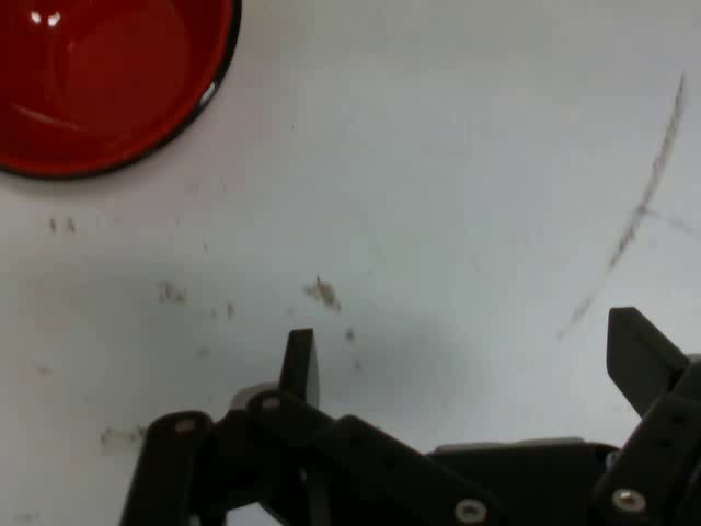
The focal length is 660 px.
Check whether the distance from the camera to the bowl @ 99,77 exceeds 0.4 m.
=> no
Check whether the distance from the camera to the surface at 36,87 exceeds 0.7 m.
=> no
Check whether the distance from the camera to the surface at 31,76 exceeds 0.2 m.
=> yes
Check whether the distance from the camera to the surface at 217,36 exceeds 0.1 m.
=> yes
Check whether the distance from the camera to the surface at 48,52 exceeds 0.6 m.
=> no
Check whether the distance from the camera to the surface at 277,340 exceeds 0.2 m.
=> yes
